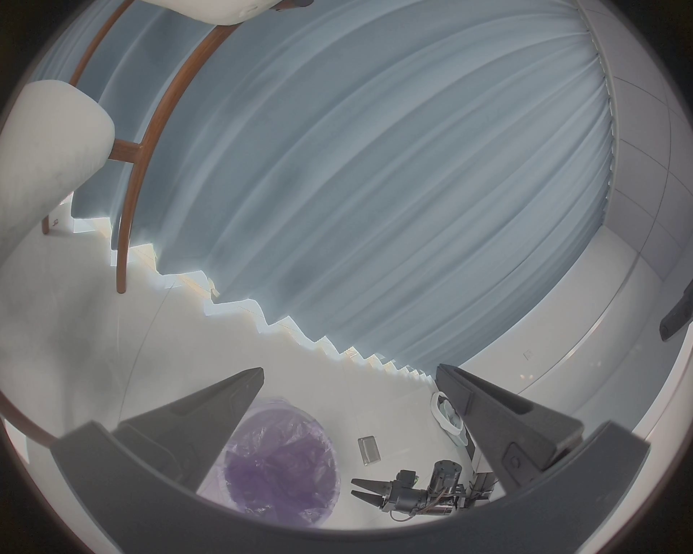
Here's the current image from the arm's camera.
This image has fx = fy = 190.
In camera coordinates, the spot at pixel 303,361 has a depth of 74.3cm.
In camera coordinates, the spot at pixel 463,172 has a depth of 47.8cm.
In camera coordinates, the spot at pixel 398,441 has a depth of 73.9cm.
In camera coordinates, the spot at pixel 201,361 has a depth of 41.6cm.
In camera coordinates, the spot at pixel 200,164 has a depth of 28.9cm.
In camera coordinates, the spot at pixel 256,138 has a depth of 32.8cm.
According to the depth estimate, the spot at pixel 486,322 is 110.4cm from the camera.
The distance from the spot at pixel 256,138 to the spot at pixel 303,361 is 78.2cm.
